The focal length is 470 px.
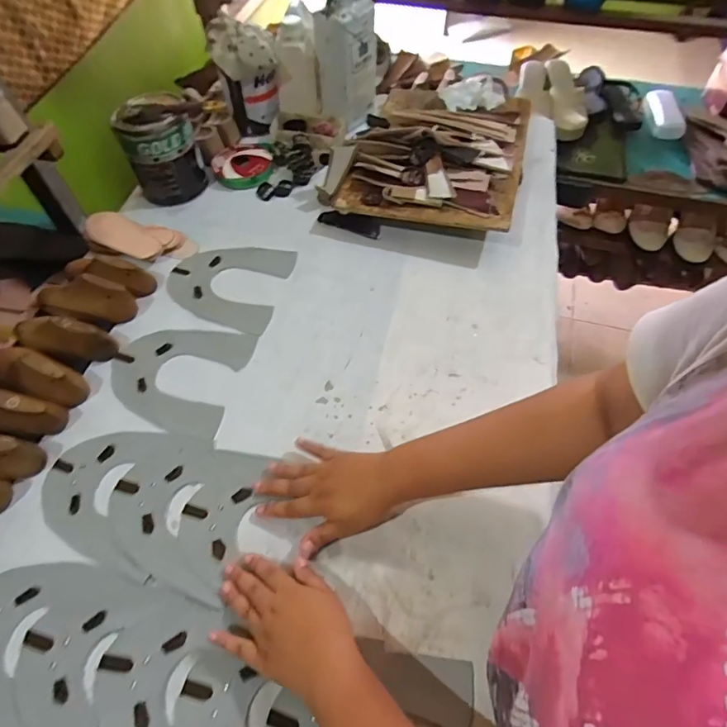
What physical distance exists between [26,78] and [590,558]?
1347 mm

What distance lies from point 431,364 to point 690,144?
0.939m

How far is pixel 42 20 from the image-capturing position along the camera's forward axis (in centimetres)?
103.8

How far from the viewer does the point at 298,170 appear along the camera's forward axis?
792 mm

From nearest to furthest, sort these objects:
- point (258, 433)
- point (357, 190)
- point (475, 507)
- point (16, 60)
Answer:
point (475, 507)
point (258, 433)
point (357, 190)
point (16, 60)

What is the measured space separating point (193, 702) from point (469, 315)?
519 millimetres

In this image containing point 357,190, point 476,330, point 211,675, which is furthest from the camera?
point 357,190

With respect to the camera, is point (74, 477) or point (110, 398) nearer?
point (74, 477)

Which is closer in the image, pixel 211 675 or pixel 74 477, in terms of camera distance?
pixel 211 675

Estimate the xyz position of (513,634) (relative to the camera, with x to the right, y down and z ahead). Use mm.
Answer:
(97, 175, 307)

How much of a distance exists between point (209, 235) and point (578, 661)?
71.1cm

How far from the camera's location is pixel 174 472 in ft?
1.705

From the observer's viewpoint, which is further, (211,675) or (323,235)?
(323,235)

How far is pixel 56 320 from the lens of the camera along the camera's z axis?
0.566 m

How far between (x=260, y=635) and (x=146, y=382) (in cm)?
33.0

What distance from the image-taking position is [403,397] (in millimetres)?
572

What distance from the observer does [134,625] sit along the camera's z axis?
43.9 cm

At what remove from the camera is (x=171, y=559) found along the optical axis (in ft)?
1.548

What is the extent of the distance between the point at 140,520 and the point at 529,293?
570mm

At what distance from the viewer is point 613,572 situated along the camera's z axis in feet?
0.661

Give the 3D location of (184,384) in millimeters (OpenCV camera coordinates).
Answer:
(-221, 26, 584)

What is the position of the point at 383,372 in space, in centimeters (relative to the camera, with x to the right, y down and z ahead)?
(2.5, 1.1, 59.2)

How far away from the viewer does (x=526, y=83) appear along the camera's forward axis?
1020 mm
